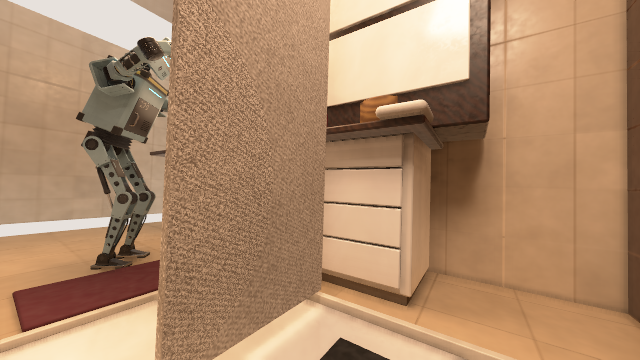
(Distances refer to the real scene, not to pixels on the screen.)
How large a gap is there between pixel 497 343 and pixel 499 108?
1.276 meters

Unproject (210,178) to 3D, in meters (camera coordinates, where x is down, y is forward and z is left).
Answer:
(-0.004, 0.567, 0.272)

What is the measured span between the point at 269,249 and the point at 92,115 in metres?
1.572

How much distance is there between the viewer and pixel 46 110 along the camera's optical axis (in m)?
2.960

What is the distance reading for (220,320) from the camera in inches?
23.39

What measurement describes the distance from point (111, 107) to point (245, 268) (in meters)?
1.540

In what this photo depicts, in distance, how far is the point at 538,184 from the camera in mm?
1303

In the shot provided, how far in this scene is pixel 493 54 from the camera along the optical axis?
144.5 centimetres

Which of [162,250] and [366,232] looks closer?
[162,250]

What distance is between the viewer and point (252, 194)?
676 mm

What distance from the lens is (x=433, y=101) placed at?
3.867ft

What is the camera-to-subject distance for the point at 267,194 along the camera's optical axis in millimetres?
725

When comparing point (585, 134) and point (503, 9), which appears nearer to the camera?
point (585, 134)

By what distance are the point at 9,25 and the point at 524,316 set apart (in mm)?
5511

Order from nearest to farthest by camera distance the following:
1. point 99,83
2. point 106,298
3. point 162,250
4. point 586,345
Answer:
1. point 162,250
2. point 586,345
3. point 106,298
4. point 99,83

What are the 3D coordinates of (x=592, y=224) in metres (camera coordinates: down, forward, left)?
(0.230, 1.183, -1.411)

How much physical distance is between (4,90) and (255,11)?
4.103m

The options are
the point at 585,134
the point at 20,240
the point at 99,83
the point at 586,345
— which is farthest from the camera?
the point at 20,240

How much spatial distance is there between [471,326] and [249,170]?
110.3 cm

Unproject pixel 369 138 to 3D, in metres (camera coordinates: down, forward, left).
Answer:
(-0.222, 1.224, -0.265)

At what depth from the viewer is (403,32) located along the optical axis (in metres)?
1.262

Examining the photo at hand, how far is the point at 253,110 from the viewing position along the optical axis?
2.215 feet
